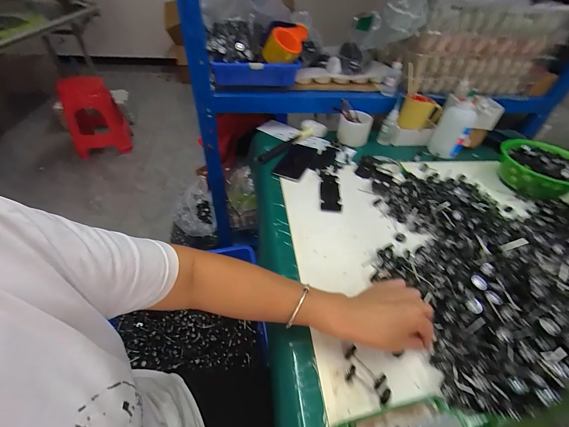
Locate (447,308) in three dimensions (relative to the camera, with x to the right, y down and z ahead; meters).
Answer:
(0.234, 0.136, 0.371)

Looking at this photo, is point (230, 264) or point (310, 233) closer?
point (230, 264)

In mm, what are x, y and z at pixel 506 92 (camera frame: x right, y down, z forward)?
(730, -396, 848)

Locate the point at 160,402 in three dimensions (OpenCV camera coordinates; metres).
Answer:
(-0.175, 0.267, 0.365)

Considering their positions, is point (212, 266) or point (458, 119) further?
point (458, 119)

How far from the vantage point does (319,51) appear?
856mm

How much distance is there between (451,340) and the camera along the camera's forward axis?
0.358m

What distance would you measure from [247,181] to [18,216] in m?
0.758

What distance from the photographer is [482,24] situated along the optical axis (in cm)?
69.5

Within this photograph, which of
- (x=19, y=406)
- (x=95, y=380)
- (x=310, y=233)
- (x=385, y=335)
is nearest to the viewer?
(x=19, y=406)

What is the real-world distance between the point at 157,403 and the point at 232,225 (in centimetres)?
78.9

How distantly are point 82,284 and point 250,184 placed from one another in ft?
2.449

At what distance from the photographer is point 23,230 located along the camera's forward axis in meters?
0.193

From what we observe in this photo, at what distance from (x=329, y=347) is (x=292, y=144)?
0.540 m

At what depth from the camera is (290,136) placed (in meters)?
0.779

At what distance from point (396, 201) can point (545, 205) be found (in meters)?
0.366

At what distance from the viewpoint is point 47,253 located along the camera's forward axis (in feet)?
0.651

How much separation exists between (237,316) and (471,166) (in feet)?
2.411

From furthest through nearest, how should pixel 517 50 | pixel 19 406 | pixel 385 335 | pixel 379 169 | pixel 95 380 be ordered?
pixel 517 50
pixel 379 169
pixel 385 335
pixel 95 380
pixel 19 406

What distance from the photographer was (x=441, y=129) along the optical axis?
72.3cm

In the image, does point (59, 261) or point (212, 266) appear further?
point (212, 266)

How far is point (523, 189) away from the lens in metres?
0.636

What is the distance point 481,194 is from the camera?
0.620m
